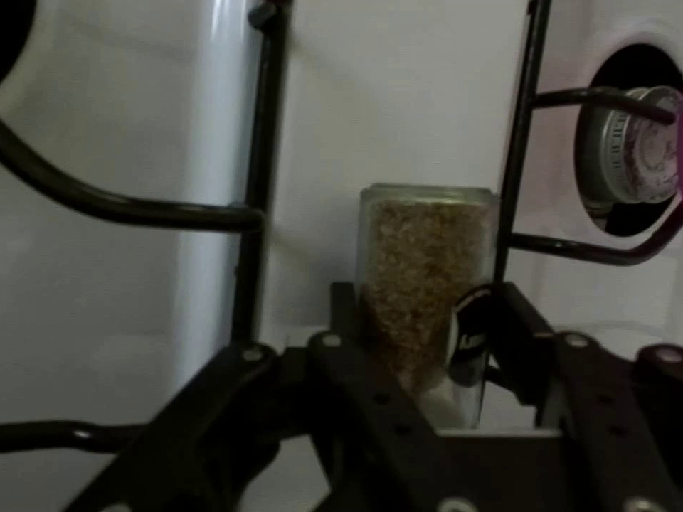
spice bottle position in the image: (424, 249)
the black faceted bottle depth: Not visible.
